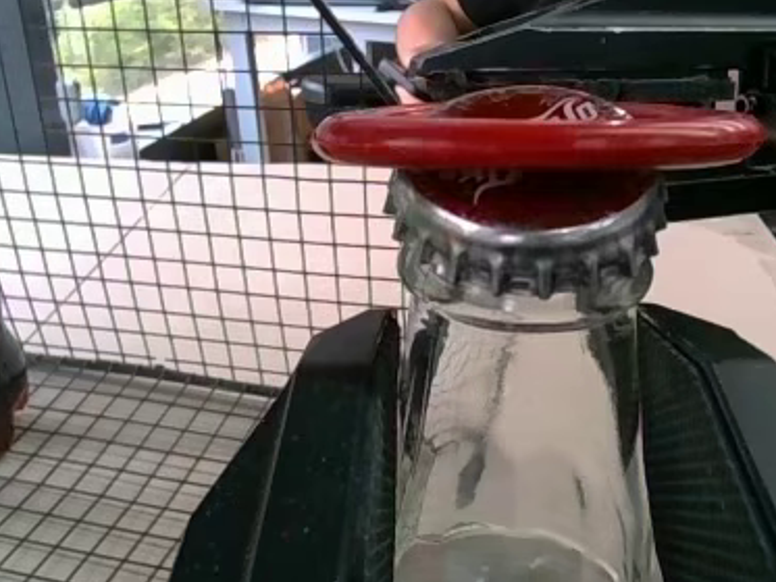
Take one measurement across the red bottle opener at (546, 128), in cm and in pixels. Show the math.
True size ≈ 4.4 cm
Endpoints: (317, 128), (762, 128)
Size in pixels = 762 - 317 = 445 px
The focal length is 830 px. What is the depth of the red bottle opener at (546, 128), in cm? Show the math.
Distance from the camera = focal length * true size / size in pixels = 830 * 4.4 / 445 = 8.2 cm
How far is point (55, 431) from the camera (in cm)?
31.9
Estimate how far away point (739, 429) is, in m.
0.069
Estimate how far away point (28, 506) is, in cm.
28.3
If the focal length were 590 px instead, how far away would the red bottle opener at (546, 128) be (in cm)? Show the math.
Distance from the camera = focal length * true size / size in pixels = 590 * 4.4 / 445 = 5.8 cm
